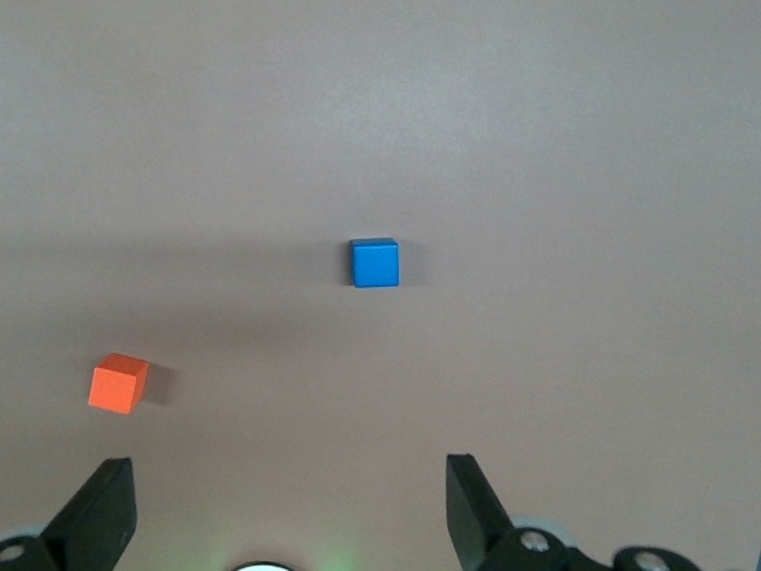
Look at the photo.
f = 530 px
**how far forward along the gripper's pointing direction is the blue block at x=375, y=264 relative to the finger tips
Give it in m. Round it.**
0.43 m.

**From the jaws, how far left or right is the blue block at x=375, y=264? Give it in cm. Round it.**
Right 7 cm.

